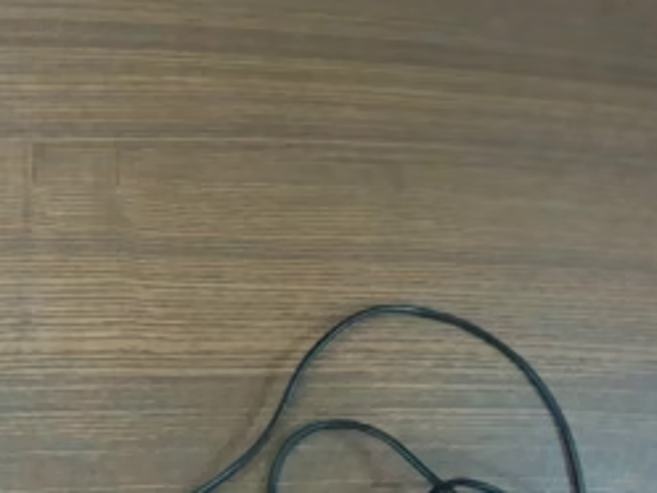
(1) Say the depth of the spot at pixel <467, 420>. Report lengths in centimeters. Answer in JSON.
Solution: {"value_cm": 39.4}
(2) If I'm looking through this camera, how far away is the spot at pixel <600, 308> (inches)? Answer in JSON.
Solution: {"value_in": 17.1}
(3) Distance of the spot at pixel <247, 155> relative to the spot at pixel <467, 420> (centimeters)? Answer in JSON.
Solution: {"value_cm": 15.6}
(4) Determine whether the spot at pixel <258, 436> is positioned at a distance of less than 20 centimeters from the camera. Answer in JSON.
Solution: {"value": false}
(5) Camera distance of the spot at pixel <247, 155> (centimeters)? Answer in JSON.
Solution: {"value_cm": 40.0}
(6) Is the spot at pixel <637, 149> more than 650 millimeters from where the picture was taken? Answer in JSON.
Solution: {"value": false}
